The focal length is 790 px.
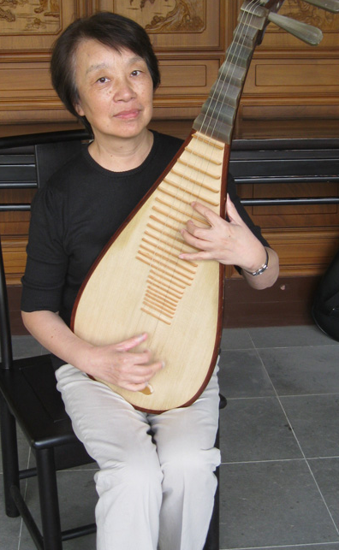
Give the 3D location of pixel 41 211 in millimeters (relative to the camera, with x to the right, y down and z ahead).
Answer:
(-268, -133, 1659)

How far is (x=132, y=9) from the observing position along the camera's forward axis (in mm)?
2966

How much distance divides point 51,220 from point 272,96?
5.46 feet

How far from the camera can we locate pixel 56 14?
2.95m

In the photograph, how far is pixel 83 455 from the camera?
1.66 meters

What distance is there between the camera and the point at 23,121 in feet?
9.91

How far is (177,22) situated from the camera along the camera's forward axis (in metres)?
2.99

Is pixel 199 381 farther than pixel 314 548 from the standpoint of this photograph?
No

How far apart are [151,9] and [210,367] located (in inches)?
72.7

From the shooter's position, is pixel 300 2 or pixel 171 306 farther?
pixel 300 2

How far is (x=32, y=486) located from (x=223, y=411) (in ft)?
2.22

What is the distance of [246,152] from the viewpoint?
8.43ft

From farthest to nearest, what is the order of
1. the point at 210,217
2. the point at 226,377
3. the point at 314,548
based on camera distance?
the point at 226,377 → the point at 314,548 → the point at 210,217

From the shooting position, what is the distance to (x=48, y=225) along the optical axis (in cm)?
166

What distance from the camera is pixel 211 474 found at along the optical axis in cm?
153

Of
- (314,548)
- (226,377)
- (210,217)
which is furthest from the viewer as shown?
(226,377)

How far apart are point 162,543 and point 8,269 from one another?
1845 mm

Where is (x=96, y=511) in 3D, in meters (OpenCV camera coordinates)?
(-0.13, 0.44, 1.47)

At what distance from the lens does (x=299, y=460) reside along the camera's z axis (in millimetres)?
2291

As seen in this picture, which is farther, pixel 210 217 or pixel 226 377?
pixel 226 377

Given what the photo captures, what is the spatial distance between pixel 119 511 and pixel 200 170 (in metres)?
0.64

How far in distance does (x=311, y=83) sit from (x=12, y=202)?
49.4 inches

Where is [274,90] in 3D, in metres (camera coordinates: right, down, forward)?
(0.41, -0.72, 3.07)
